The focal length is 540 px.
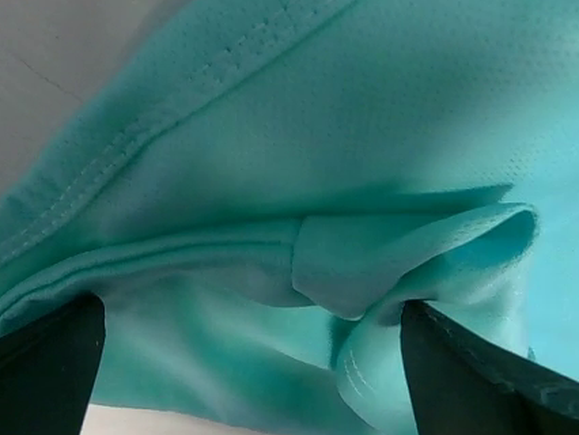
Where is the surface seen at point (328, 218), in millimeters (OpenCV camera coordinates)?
(9, 0, 128)

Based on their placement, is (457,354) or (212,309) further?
(212,309)

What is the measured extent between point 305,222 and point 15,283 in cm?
7.2

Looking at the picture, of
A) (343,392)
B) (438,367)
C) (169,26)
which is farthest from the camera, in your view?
(343,392)

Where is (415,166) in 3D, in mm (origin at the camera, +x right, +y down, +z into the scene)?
(28, -11, 120)

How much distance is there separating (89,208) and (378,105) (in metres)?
0.064

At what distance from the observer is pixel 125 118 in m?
0.100

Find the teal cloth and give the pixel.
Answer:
(455, 98)

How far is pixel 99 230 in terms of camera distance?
0.390ft

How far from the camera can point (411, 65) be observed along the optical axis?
10.1 centimetres

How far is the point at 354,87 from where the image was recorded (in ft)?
0.339

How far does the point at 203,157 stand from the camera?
108mm

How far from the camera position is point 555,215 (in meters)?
0.151

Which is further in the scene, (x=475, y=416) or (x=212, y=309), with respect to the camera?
(x=212, y=309)

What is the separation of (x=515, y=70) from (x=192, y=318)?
10.4 cm

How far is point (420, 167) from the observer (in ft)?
0.397

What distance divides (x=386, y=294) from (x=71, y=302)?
0.264ft

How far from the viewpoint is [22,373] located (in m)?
0.098
